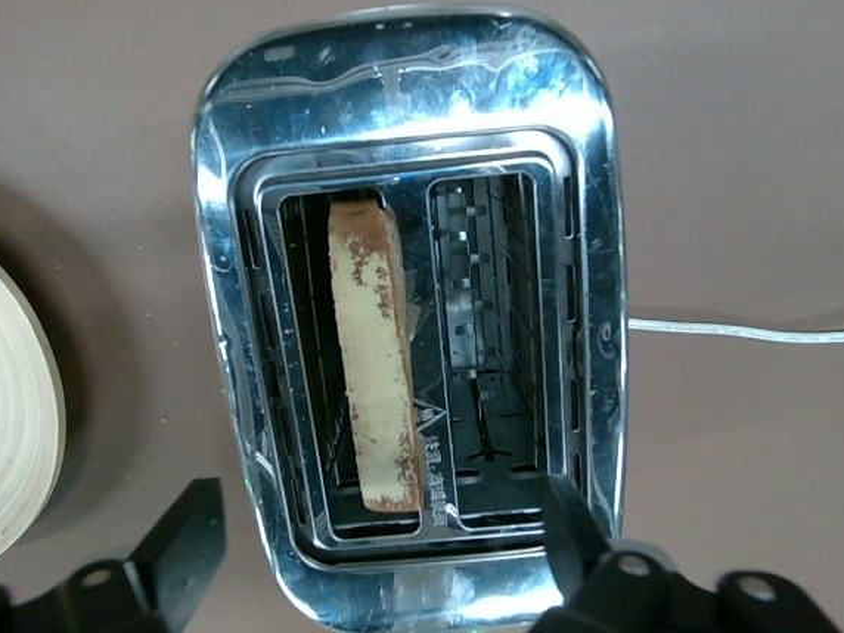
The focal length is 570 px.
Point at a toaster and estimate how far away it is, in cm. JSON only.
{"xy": [462, 117], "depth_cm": 18.8}
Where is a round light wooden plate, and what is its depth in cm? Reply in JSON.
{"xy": [6, 427], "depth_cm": 38.8}
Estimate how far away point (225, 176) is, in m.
0.193
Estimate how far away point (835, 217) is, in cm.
37.6
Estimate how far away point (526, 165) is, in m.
0.196
